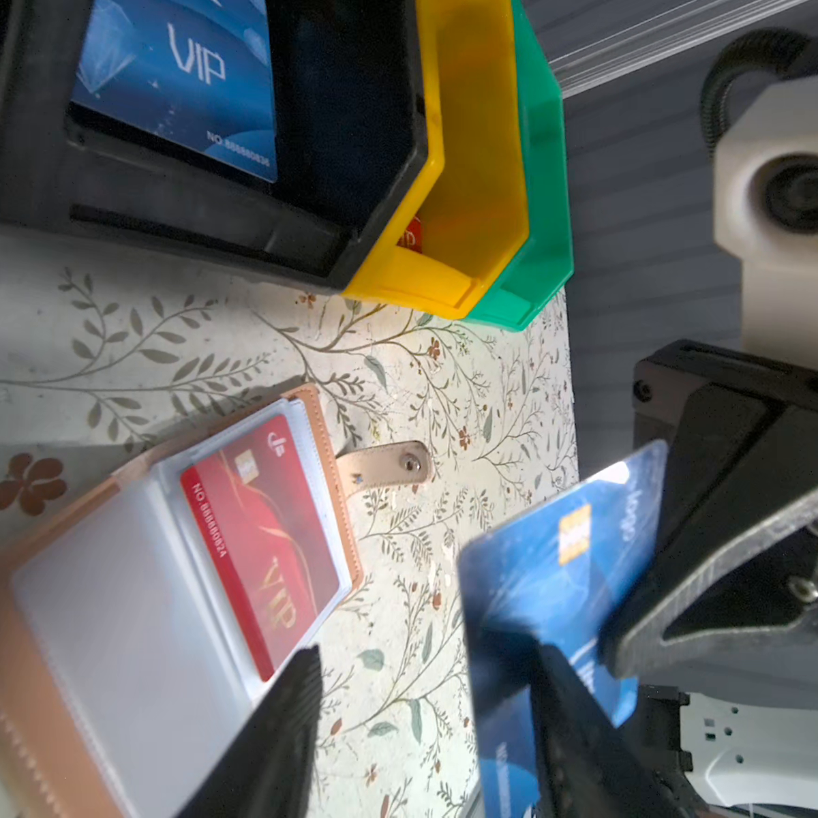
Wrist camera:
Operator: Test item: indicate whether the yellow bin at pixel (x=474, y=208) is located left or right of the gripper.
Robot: right
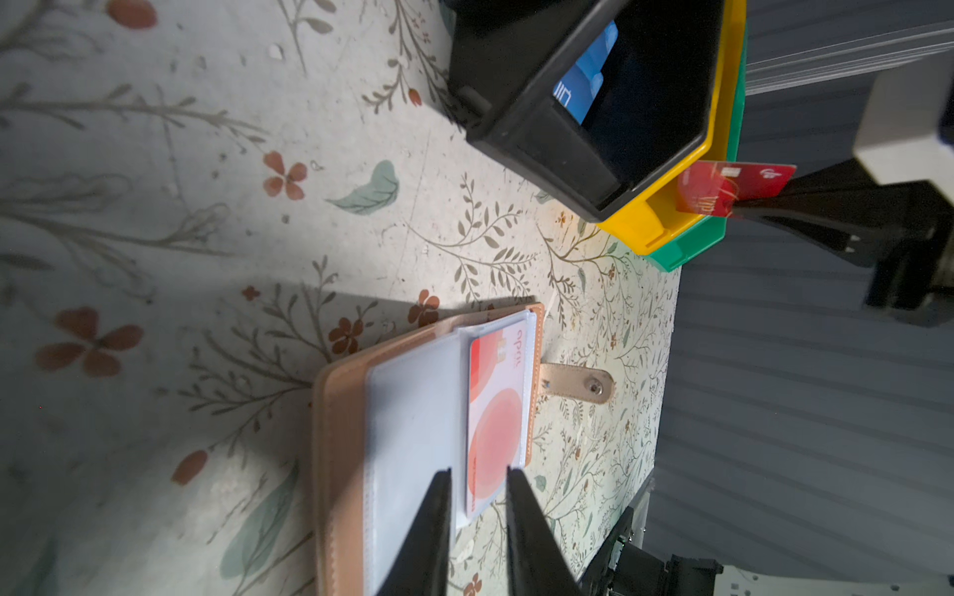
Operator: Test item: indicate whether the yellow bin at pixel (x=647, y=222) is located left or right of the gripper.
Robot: right
